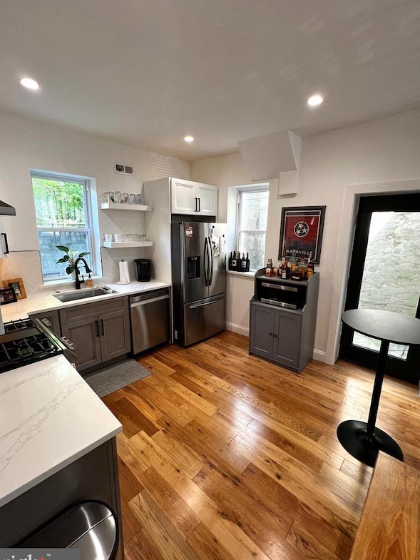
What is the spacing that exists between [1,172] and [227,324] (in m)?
3.46

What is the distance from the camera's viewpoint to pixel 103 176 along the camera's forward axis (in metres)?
3.23

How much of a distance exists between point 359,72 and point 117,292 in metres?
2.97

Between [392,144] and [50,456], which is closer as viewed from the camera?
[50,456]

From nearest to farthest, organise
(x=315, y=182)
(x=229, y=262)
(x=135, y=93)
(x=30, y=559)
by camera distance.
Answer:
(x=30, y=559) < (x=135, y=93) < (x=315, y=182) < (x=229, y=262)

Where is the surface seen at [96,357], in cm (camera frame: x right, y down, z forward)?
(-130, 89, 286)

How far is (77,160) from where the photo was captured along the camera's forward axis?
9.81 feet

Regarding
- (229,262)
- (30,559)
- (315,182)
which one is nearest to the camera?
(30,559)

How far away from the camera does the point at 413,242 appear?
2.55 metres

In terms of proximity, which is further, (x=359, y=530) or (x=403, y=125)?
(x=403, y=125)

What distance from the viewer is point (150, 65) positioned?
1.69 m

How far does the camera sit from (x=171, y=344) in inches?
144

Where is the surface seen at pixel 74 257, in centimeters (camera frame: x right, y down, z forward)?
(-172, -29, 315)

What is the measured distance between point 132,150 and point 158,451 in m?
3.56

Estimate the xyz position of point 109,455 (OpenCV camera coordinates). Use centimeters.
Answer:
(-44, 76, 109)

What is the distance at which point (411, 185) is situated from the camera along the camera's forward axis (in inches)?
93.3

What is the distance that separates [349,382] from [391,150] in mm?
2447

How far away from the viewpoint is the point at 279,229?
3.37 meters

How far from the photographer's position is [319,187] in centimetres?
295

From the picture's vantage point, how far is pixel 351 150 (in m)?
2.68

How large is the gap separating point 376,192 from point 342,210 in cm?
35

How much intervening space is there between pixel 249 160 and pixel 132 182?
1.67 m

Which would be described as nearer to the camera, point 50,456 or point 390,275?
point 50,456
